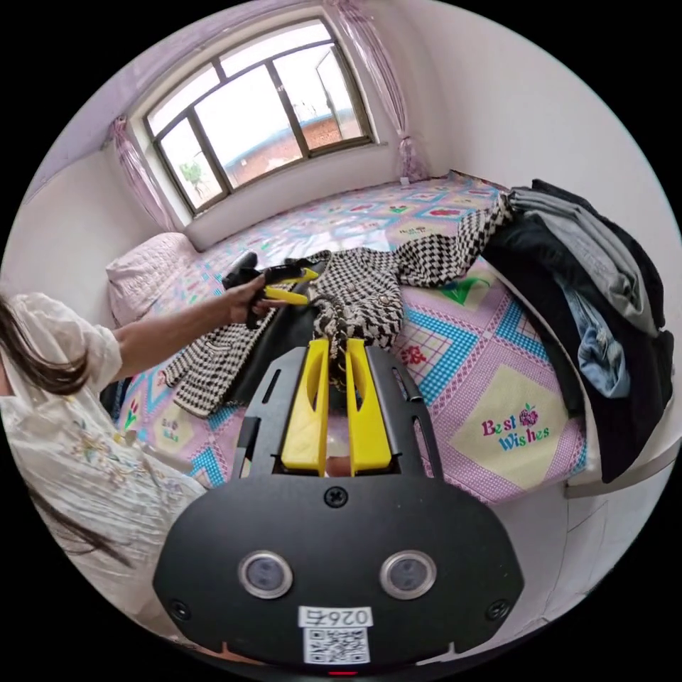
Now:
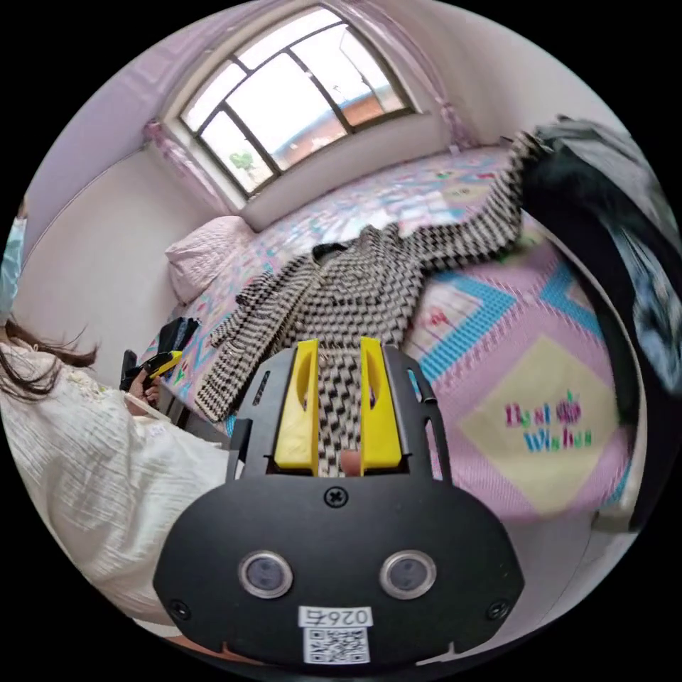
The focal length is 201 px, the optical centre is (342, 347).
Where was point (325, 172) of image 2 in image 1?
[276, 195]
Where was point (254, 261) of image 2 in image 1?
[201, 285]
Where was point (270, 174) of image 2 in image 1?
[219, 191]
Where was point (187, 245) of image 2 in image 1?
[128, 262]
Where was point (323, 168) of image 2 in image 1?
[275, 190]
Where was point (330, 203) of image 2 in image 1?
[283, 228]
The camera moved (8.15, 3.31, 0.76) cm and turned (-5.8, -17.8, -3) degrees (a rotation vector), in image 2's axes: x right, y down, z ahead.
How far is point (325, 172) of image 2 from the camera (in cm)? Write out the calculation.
Same point in image 1: (276, 195)
Lens distortion: too large to triangulate
Depth ≈ 127.4 cm
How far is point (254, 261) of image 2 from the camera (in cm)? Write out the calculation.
Same point in image 1: (201, 285)
Lens distortion: too large to triangulate
Depth ≈ 105.3 cm
